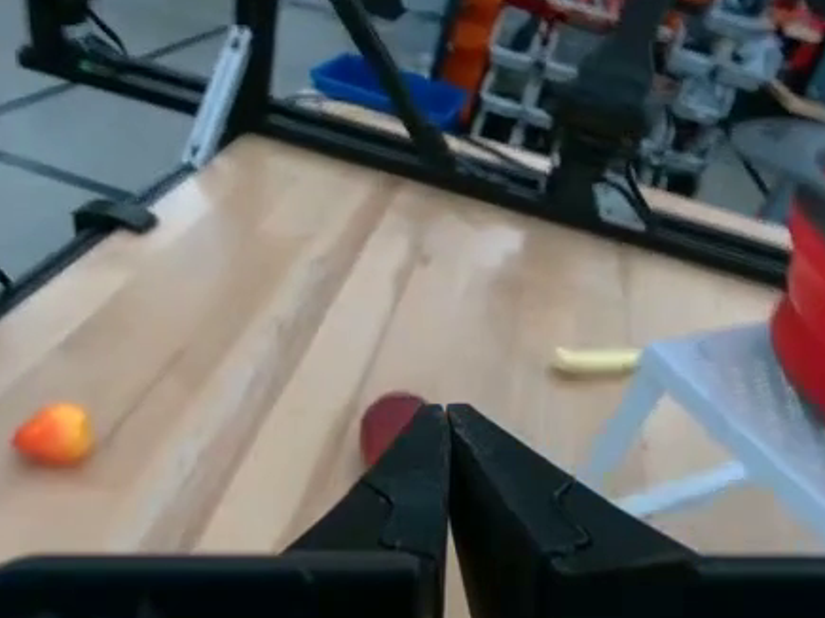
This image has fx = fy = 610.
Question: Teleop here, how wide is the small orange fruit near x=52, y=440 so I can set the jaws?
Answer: 35 mm

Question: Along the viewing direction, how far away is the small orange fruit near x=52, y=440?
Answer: 301 mm

